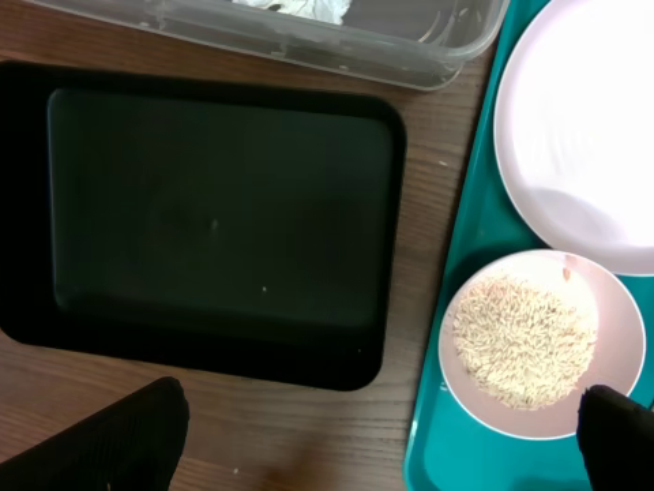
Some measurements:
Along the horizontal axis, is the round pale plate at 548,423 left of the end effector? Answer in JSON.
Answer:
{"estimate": false}
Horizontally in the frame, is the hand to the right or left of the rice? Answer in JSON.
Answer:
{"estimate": "left"}
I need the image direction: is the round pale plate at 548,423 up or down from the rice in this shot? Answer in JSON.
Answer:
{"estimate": "down"}
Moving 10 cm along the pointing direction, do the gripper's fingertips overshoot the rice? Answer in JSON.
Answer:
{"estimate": false}
